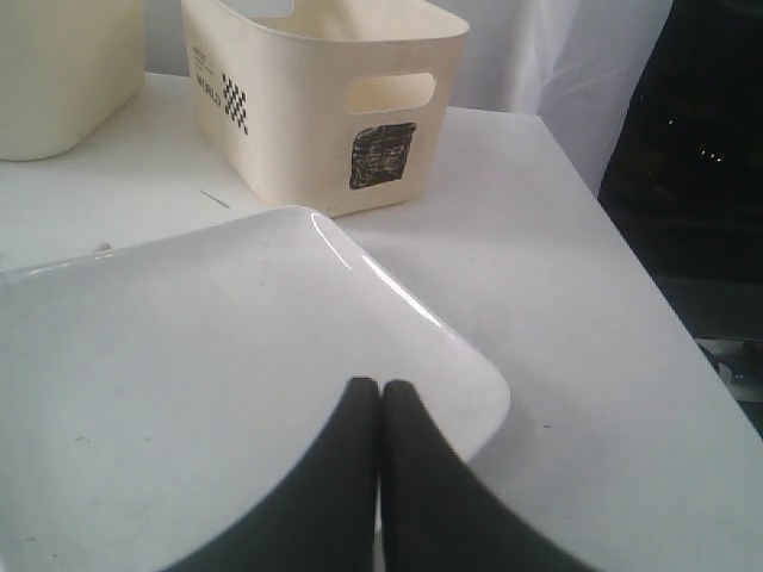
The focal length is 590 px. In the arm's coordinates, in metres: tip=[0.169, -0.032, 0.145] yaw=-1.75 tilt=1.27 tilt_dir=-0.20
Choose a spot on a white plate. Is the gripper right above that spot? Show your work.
White plate: at (180, 356)
Where the gripper would land: below the image
Offset right in the image ≈ -0.104 m
Offset up in the image ≈ 0.165 m
Image right, in the arm's axes = (cos(yaw), sin(yaw)) = (cos(-1.75), sin(-1.75)) = (-0.178, -0.984)
Image up, in the arm's axes = (-sin(yaw), cos(yaw)) = (0.984, -0.178)
Move = offset right × image right + offset up × image up = -0.104 × (-0.178, -0.984) + 0.165 × (0.984, -0.178) = (0.181, 0.073) m
Goal = tip + move = (0.169, -0.032) + (0.181, 0.073) = (0.350, 0.041) m
Length of the move = √(0.181² + 0.073²) = 0.195 m
Lined up (within 0.02 m)? 0.195 ≥ 0.02, so no
